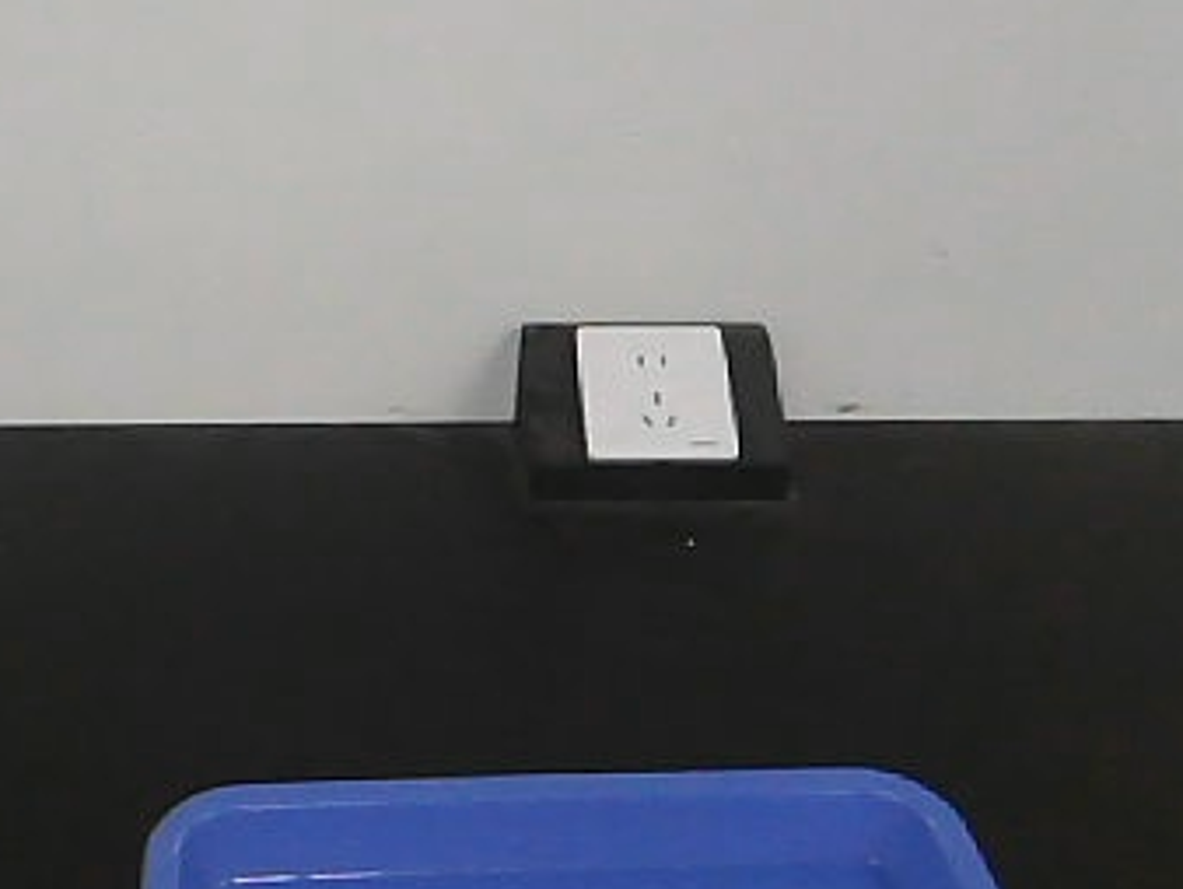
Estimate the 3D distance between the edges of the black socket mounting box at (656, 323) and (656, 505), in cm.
11.0
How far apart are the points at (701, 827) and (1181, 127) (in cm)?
52.9
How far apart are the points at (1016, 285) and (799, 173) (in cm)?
15.8
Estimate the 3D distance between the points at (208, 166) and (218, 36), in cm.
7.6
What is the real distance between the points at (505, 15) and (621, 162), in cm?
11.1
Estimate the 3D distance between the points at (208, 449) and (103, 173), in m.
0.184
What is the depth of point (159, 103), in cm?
96.6
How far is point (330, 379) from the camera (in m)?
1.044
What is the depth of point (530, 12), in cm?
94.8
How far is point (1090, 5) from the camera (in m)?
0.959
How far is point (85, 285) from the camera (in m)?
1.010
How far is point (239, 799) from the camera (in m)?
0.715
